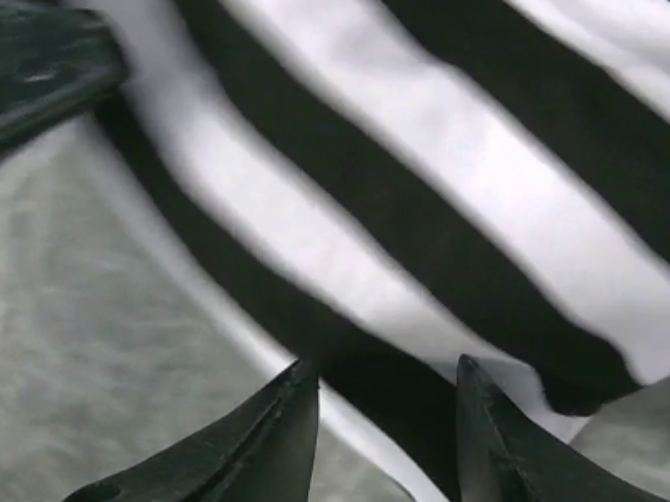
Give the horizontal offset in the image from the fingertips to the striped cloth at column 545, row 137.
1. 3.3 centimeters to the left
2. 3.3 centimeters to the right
2
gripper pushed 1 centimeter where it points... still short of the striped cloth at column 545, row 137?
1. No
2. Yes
2
